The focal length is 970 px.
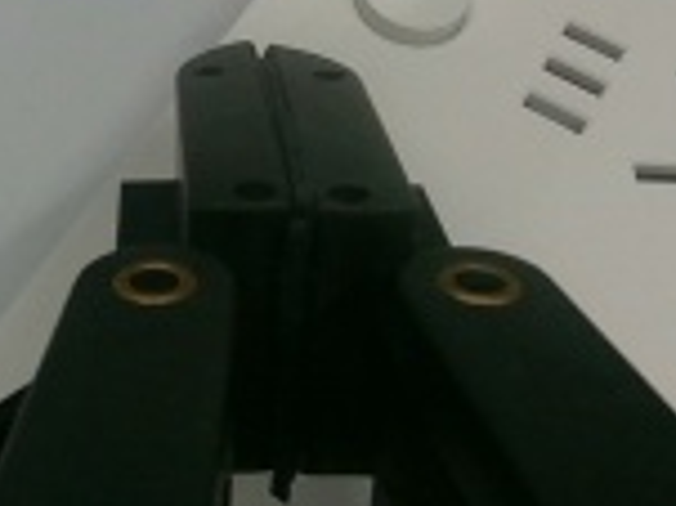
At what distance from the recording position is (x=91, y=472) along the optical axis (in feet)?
0.19

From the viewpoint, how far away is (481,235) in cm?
11.2

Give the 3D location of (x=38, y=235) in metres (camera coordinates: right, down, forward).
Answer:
(-0.043, -0.003, 0.136)

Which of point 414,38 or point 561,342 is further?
point 414,38

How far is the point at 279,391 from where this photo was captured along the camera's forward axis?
0.271ft

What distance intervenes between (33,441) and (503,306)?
0.116 ft

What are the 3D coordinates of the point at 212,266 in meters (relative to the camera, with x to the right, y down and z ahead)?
(-0.010, 0.001, 0.074)

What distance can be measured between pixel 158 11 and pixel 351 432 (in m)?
0.10

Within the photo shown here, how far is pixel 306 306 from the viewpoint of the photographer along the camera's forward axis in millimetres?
81

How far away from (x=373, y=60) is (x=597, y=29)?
30 millimetres

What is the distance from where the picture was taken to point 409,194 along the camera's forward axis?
82 mm

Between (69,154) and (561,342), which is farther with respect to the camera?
(69,154)

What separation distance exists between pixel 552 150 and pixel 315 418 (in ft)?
0.17

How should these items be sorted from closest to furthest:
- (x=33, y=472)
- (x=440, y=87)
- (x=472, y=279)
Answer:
(x=33, y=472)
(x=472, y=279)
(x=440, y=87)

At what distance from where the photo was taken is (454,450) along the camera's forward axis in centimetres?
6.7

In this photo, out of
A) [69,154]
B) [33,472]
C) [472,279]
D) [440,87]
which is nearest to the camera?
[33,472]

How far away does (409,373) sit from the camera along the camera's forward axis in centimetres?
7.4

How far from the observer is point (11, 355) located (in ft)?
0.30

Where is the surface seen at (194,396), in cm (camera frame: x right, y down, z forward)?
(-0.9, 0.9, 6.3)

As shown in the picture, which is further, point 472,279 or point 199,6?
point 199,6

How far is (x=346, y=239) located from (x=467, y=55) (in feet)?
0.17

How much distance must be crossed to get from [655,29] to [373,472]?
7.4 cm

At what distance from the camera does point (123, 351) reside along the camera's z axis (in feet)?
0.22
